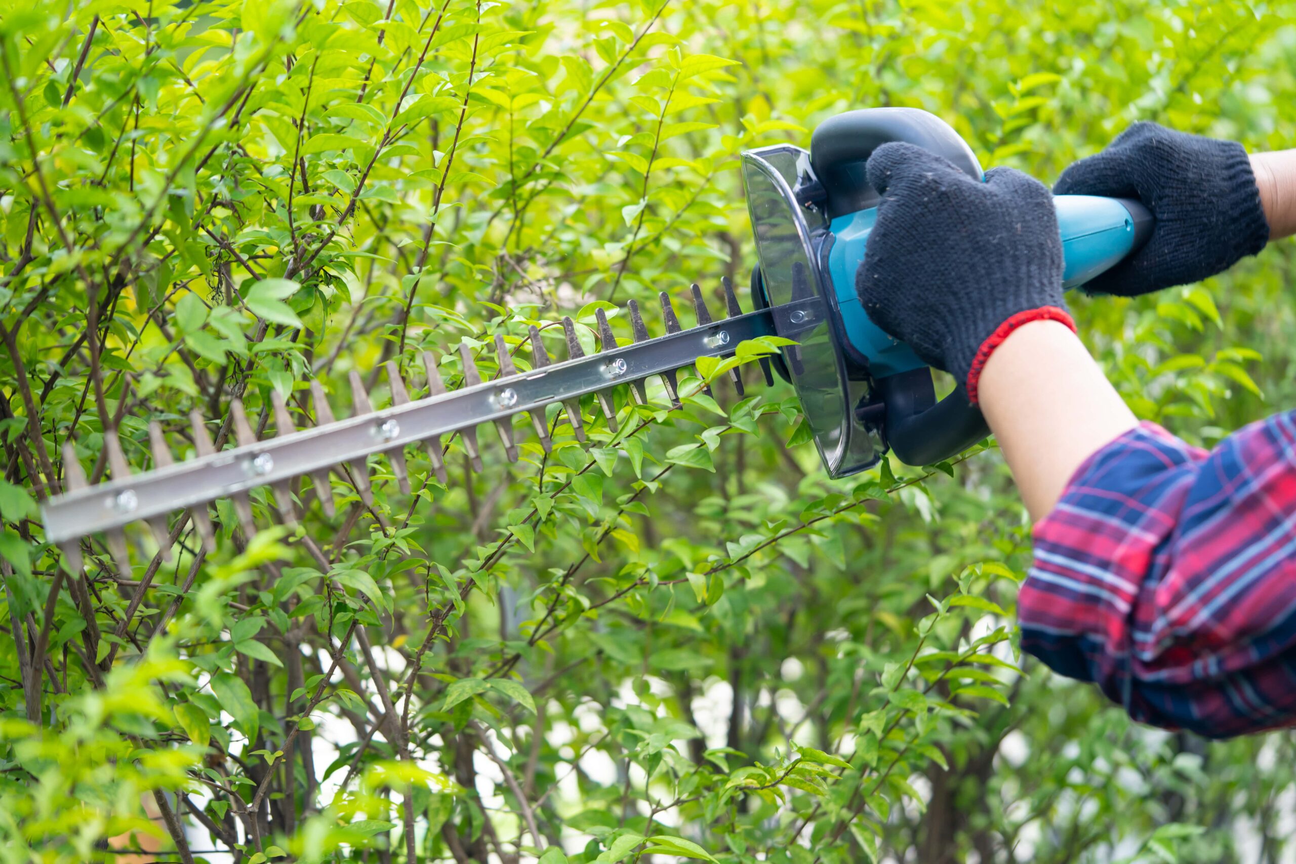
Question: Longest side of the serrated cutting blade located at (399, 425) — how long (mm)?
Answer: close to 485 millimetres

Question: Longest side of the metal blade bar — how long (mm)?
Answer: close to 485 millimetres

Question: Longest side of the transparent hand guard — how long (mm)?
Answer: close to 252 millimetres

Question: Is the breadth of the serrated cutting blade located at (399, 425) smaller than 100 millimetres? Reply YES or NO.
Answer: YES

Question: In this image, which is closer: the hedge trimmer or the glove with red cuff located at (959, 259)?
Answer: The glove with red cuff is closer.

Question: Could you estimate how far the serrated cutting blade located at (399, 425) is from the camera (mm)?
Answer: Somewhere near 908 millimetres.

